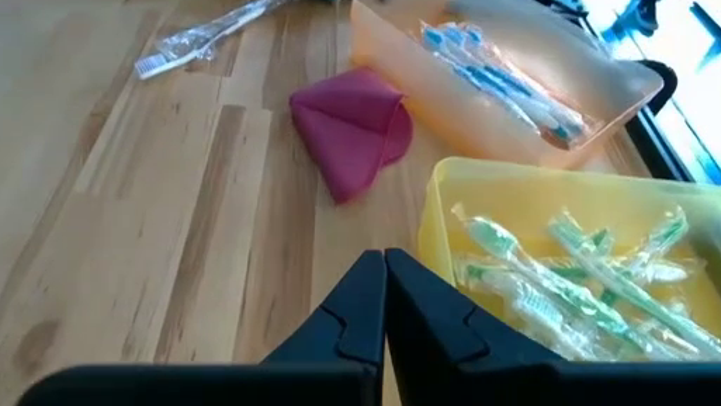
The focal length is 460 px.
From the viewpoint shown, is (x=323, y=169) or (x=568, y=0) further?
(x=568, y=0)

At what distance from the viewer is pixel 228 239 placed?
1.025 feet

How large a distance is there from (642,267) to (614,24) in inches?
121.22

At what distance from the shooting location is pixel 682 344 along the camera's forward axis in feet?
0.89

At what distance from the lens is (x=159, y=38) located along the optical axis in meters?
0.44

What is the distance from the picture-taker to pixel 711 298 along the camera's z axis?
1.147ft

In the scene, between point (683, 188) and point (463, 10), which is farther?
point (463, 10)

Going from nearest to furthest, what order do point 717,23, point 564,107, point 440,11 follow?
point 564,107, point 440,11, point 717,23

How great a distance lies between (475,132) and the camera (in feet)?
1.29

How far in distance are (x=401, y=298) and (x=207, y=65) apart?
15.90 inches

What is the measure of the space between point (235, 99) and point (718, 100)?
285.0cm

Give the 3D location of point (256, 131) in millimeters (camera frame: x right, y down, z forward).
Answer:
(-89, -61, 382)

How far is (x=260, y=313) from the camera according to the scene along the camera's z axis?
0.933ft

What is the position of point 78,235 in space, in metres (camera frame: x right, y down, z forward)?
(-0.187, 0.021, 0.293)

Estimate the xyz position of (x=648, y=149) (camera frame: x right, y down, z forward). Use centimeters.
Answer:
(28.8, -5.4, 45.8)

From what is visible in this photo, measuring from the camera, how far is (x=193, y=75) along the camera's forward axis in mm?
412

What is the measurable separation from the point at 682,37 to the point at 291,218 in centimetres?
342.8

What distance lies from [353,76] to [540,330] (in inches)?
10.49

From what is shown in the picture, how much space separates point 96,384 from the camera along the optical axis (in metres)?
0.03

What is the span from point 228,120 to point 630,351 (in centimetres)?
33.4

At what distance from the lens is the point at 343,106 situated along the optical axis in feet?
1.29

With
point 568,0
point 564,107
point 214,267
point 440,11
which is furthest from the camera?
point 568,0

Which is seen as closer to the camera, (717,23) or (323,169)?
(323,169)
